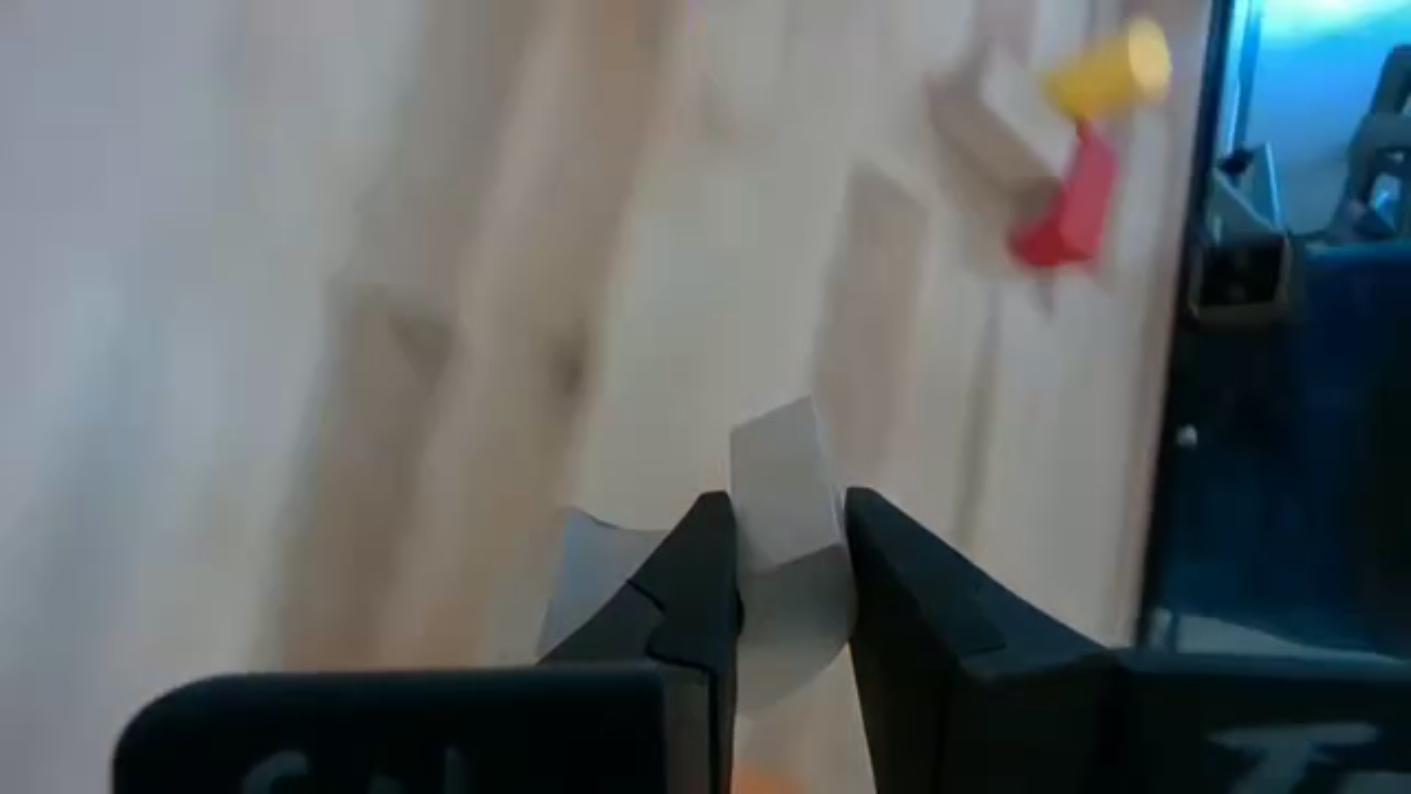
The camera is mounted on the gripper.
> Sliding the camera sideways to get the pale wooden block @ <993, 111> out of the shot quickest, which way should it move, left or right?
left
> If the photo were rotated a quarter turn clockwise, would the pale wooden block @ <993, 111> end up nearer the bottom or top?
bottom
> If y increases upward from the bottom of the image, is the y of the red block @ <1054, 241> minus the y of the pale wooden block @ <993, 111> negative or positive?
negative
